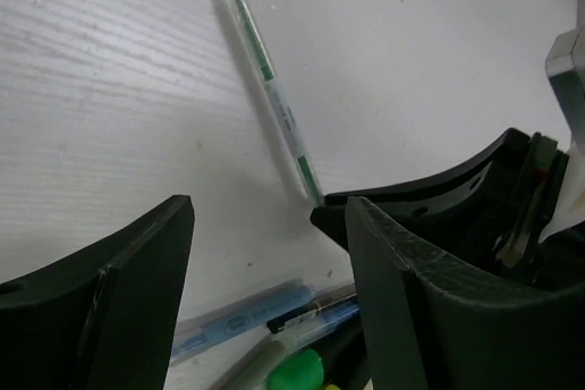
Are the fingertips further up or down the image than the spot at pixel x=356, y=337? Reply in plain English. The fingertips are further up in the image.
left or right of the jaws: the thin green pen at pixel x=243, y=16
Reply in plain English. Relative to my fingers, the thin green pen at pixel x=243, y=16 is on my left.
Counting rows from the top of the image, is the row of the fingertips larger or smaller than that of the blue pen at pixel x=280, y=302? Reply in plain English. The row number is smaller for the fingertips.
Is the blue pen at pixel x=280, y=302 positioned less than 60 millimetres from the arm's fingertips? nope
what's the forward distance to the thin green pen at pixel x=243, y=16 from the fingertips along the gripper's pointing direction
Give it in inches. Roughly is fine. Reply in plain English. Along the gripper's pointing direction, the thin green pen at pixel x=243, y=16 lies ahead of the fingertips by 5 inches.
